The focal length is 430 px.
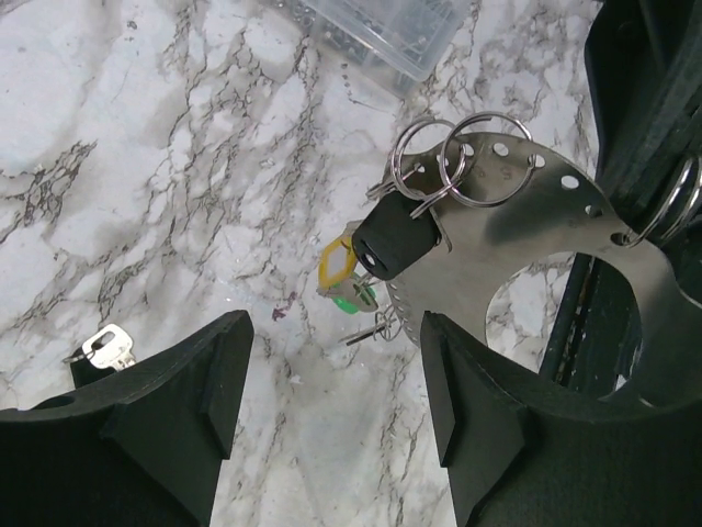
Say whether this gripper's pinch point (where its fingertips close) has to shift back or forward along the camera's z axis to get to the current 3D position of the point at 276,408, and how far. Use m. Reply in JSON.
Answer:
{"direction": "forward", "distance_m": 0.134}

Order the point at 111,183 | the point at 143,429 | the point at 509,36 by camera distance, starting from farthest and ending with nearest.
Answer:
the point at 509,36, the point at 111,183, the point at 143,429

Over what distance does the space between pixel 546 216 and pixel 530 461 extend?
7.7cm

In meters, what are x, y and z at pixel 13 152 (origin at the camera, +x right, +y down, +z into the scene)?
(-0.219, -0.075, 0.273)

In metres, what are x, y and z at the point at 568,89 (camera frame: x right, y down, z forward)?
(0.232, -0.194, 0.462)

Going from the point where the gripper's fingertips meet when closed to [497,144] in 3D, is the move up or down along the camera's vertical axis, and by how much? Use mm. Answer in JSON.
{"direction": "up", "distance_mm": 53}

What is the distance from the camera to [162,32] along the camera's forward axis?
1.075 ft

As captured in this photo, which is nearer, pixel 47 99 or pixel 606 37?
pixel 606 37

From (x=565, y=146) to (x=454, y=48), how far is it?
0.15 m

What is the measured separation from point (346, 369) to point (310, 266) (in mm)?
78

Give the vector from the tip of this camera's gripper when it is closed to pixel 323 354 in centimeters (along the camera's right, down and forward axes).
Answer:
(-1.6, 4.1, 15.4)

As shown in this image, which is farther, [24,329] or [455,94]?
[455,94]

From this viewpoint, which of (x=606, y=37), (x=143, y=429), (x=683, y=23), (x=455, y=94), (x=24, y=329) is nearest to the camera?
(x=143, y=429)

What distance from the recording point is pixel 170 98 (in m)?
0.32

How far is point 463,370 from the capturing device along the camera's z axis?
0.10m

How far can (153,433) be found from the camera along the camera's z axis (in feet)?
0.25

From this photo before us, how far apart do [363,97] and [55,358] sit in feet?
0.98

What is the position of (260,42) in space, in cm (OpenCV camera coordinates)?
(-7.8, -18.7, 35.3)

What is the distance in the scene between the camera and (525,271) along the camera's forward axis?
378 millimetres

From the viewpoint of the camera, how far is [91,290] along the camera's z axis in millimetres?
267

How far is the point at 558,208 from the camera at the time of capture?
0.12 m

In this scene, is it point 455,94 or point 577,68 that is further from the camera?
point 577,68

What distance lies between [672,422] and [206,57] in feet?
1.23

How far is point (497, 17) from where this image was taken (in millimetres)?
455

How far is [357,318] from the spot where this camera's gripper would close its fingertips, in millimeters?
169

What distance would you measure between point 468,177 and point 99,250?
24.8 cm

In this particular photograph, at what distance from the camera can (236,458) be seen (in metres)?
0.27
